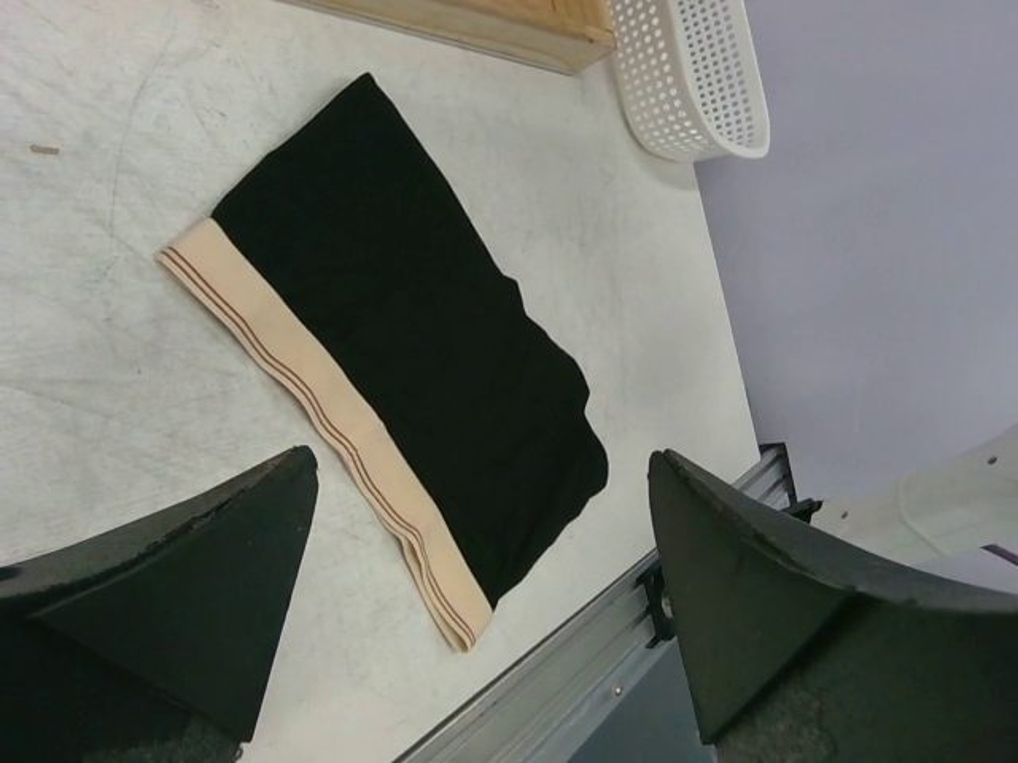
**Question:** If x were measured rightward from the left edge, which of the white basket at pixel (x=691, y=86) and the image centre would have the higher x, the centre or the object?
[1] the object
[2] the centre
**Answer:** [1] the object

**Question:** In normalised coordinates running from -1 at the left edge to +1 at the right edge, is the white basket at pixel (x=691, y=86)'s horizontal coordinate positive or negative?
[1] positive
[2] negative
**Answer:** [1] positive

**Question:** If a crop mistakenly cut the part of the cloth at pixel (x=344, y=263) out of the photo, which half was removed, right or left?
[1] left
[2] right
**Answer:** [1] left

